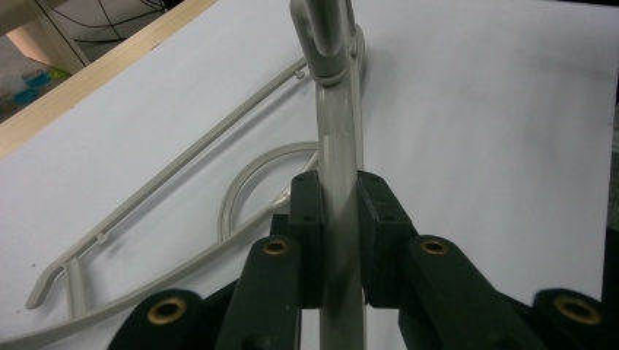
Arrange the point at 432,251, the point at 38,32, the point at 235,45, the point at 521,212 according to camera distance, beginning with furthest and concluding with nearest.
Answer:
the point at 38,32, the point at 235,45, the point at 521,212, the point at 432,251

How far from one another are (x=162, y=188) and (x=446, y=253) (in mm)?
264

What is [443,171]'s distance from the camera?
263 millimetres

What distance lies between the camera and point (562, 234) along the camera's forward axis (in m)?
0.223

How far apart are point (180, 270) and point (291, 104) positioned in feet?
0.621

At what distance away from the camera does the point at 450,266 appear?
61mm

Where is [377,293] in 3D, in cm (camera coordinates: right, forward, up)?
(1.6, 7.4, -2.8)

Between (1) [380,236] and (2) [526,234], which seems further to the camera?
(2) [526,234]

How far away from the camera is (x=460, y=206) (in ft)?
0.795

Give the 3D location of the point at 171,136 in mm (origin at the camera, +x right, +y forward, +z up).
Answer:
(-137, 315, 39)

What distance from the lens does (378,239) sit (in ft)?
0.238

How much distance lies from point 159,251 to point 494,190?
0.866ft

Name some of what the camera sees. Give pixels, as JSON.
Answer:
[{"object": "hook", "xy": [326, 37]}]

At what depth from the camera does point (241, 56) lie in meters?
0.385

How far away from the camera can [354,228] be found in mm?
89

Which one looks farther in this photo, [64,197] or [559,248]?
[64,197]

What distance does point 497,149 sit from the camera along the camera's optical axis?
271 millimetres

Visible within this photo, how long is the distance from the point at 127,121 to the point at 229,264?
20.8cm
